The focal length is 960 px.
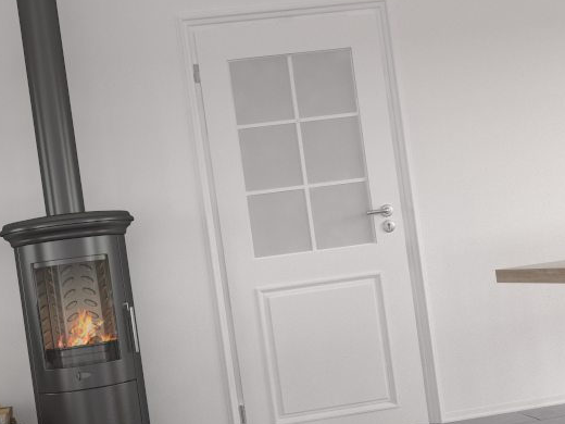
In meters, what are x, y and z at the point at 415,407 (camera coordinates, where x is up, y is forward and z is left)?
(-0.94, 4.61, -0.64)

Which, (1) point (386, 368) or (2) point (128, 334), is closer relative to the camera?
(2) point (128, 334)

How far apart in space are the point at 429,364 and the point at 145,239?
1.49 m

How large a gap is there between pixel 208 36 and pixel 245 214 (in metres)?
0.85

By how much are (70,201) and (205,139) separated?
2.72 feet

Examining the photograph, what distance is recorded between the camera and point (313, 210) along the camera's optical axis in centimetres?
463

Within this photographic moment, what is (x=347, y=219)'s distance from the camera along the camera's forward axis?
4.65m

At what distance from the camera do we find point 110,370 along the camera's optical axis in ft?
12.6

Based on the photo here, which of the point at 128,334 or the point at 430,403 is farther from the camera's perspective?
the point at 430,403

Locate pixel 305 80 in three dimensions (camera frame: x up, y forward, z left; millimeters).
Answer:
(623, 4664, -112)

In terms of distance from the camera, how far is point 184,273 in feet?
14.7

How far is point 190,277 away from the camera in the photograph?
4492mm

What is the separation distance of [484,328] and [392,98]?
120 centimetres

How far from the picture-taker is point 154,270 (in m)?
4.47

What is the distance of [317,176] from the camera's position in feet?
15.2

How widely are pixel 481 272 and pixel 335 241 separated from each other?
74 centimetres

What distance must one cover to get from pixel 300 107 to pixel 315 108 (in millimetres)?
74

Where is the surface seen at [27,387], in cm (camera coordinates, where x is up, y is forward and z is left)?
(-80, 435, 116)

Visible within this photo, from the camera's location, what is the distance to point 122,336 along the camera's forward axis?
391cm

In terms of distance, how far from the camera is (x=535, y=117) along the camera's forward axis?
4793 millimetres
